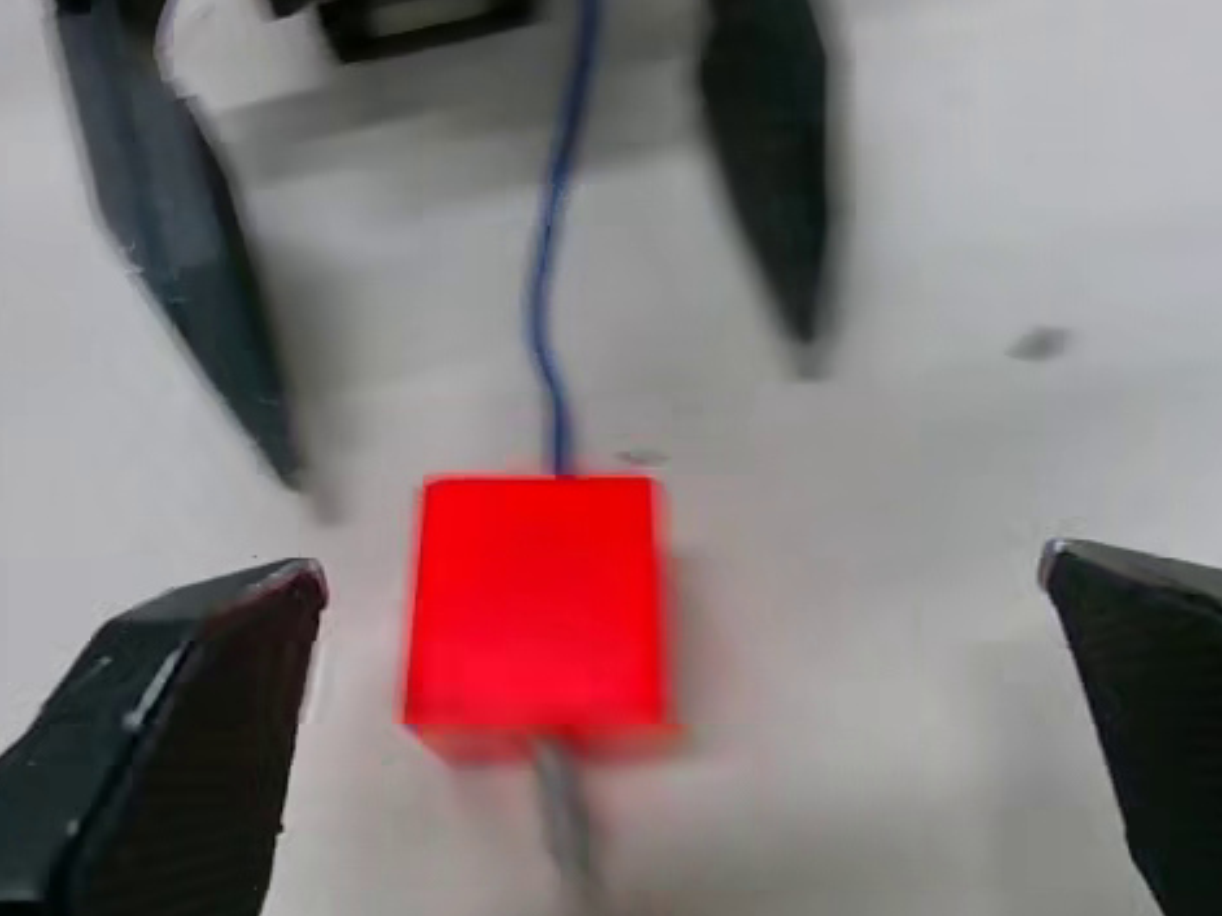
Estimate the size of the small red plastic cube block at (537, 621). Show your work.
Actual size ≈ 3.0 cm
Opposite edges: (535, 479), (539, 739)
Size in pixels = √((539 − 535)² + (739 − 479)²) = 260 px
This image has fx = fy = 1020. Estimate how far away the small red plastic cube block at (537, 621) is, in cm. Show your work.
Distance from the camera = focal length × actual size / size in pixels = 1020 × 3.0 / 260 = 11.8 cm
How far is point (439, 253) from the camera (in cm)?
16.6
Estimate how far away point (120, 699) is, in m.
0.066
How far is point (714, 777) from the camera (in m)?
0.127
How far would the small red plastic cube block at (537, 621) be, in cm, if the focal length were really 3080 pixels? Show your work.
Distance from the camera = focal length × actual size / size in pixels = 3080 × 3.0 / 260 = 35.5 cm
